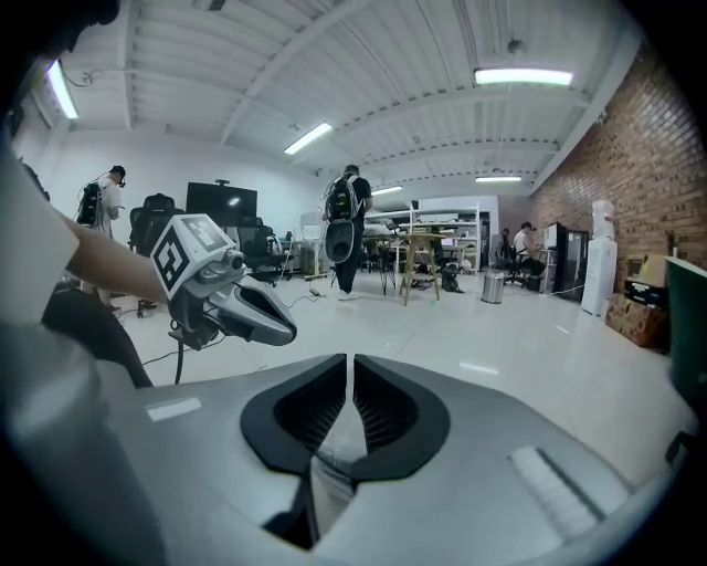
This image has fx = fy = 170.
Please verify whether the lens is less than 87 cm from pixel (206, 196). True or false? false
Please verify whether the lens is less than 200 cm from pixel (456, 191). True or false? false
Please verify whether the lens is less than 230 cm from pixel (318, 210). True or false? false
Please verify whether the lens is less than 200 cm from pixel (318, 149). True or false? false
Please verify whether the lens is less than 47 cm from pixel (441, 342). True or false? false
Please verify whether the lens is less than 570 cm from pixel (411, 132). True or false? true
I'm checking: pixel (404, 311) further than 300 cm from the camera? True or false? false
What's the length of the vector from pixel (456, 191) to pixel (404, 311)? 471 cm
